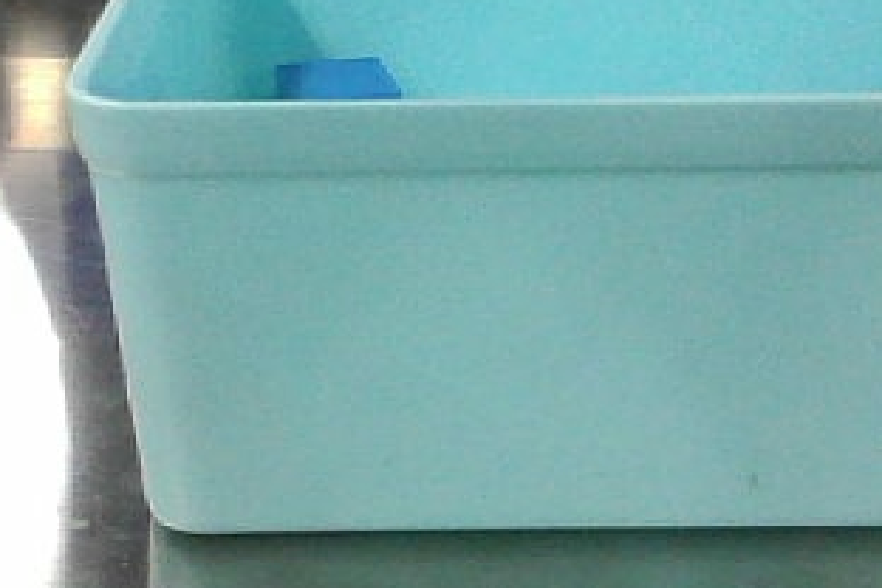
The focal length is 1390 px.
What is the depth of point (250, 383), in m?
0.273
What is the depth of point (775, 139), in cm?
25.0
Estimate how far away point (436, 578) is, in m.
0.294
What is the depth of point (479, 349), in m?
0.272
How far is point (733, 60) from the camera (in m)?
0.483
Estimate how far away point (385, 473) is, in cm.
28.3
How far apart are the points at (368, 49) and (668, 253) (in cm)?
23.8
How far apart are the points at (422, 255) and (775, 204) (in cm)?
6.7
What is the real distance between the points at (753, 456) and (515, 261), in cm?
6.8
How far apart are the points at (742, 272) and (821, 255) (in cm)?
1.5
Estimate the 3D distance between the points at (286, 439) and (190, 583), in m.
0.043
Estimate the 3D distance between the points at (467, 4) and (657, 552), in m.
0.234
